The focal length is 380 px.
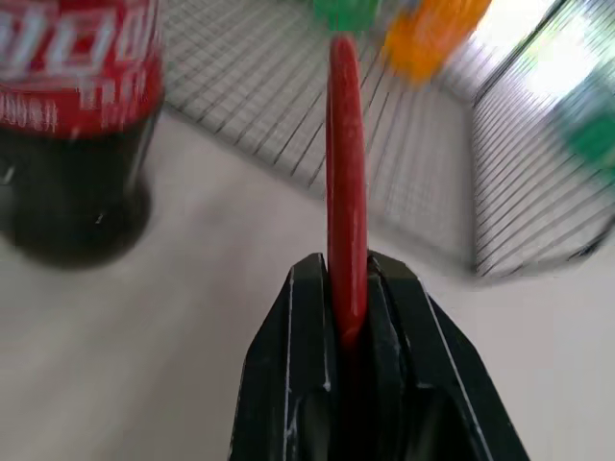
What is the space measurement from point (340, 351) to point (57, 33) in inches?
3.61

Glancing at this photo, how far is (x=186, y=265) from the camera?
17.0cm

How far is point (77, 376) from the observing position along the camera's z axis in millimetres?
129

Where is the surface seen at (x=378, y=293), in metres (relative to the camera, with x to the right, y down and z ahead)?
(0.014, 0.012, 0.069)

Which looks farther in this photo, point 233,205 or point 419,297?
point 233,205

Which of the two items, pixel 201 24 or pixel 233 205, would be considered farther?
pixel 201 24

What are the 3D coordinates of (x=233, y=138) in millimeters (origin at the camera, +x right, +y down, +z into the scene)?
(-43, -55, 230)

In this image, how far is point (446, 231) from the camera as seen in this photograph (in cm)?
26.3

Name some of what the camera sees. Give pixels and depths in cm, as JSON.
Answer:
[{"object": "opener", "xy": [346, 193], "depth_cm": 6.5}]

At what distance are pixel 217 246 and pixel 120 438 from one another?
8.7 centimetres

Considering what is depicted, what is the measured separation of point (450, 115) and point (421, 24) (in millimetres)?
91

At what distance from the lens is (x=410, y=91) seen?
1.210 feet

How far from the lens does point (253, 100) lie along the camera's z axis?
259 millimetres

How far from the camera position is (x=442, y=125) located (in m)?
0.356

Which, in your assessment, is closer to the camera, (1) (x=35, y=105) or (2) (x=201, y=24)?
(1) (x=35, y=105)

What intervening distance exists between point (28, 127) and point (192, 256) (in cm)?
8.7

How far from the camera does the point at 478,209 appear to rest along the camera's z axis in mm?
294

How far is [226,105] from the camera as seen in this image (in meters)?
0.245
